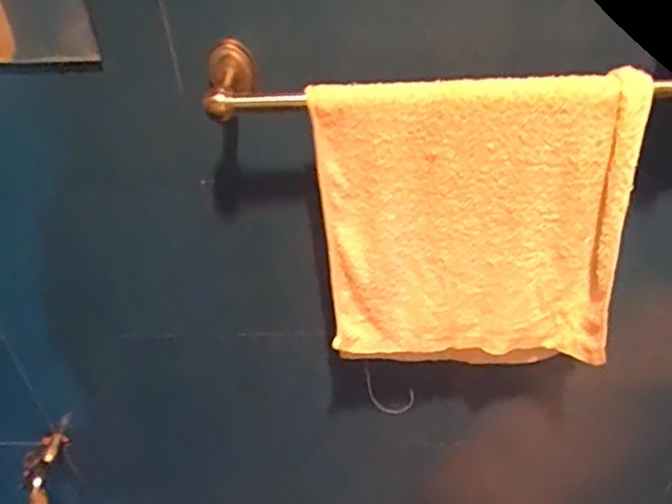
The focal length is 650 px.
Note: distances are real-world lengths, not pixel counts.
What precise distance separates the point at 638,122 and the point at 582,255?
0.17m

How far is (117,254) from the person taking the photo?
95.9cm

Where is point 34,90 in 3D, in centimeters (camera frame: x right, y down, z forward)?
(-32.9, -17.7, 71.0)

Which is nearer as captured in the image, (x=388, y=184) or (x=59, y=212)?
(x=388, y=184)

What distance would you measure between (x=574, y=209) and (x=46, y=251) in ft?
2.48

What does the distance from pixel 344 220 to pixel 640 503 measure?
2.678 ft

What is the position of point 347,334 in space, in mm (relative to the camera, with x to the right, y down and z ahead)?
(14, 94, 745)

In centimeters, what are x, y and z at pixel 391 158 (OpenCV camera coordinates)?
(5.1, -8.8, 60.3)

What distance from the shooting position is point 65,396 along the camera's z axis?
1.09 metres

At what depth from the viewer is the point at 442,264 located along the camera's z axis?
0.69m

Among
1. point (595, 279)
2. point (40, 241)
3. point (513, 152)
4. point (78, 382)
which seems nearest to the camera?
point (513, 152)

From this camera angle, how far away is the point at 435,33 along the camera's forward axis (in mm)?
835

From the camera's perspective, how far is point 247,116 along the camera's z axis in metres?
0.66

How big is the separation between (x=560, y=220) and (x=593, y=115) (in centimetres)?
11.6

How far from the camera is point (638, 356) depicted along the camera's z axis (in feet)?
2.91

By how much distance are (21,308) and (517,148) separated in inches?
32.80

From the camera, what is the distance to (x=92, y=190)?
0.90 m

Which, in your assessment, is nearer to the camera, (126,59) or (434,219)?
(434,219)

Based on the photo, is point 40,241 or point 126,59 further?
point 40,241

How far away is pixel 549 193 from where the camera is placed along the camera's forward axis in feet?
2.05

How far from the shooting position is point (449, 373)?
96.2 cm

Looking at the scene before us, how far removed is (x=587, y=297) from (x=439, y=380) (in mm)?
317

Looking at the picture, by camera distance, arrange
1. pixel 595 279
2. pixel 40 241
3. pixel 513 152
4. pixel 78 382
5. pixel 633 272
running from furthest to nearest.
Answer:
pixel 78 382 → pixel 40 241 → pixel 633 272 → pixel 595 279 → pixel 513 152
